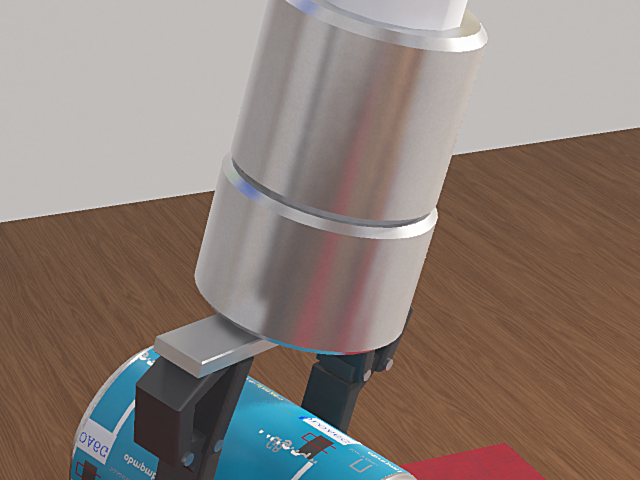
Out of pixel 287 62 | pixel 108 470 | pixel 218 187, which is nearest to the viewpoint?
pixel 287 62

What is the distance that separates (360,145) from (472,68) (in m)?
0.043

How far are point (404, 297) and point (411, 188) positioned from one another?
42 mm

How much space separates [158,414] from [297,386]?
2852 millimetres

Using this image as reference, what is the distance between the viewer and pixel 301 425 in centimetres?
56.9

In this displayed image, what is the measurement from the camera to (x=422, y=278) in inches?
152.91

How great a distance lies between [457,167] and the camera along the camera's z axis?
4657mm

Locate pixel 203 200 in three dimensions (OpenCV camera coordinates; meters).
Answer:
(-0.314, -0.106, 4.441)

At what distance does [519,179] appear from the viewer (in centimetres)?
454.6

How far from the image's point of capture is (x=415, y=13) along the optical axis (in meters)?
0.491

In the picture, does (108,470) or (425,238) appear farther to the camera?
(108,470)

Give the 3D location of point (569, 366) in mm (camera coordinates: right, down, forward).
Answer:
(517, 262, 3413)

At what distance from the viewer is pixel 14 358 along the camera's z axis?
3512 mm

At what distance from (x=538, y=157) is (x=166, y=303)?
1.416 metres

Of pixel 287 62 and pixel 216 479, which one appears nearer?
pixel 287 62

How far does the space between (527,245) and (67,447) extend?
1.421m

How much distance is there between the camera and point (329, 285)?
1.690 ft

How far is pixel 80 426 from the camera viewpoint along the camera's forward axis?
582mm

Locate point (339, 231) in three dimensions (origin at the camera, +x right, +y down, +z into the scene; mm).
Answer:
(6, -3, 508)

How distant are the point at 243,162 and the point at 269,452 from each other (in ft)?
0.338

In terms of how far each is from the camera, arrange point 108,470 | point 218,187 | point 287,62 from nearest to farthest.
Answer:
point 287,62
point 218,187
point 108,470

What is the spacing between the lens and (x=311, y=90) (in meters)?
0.495
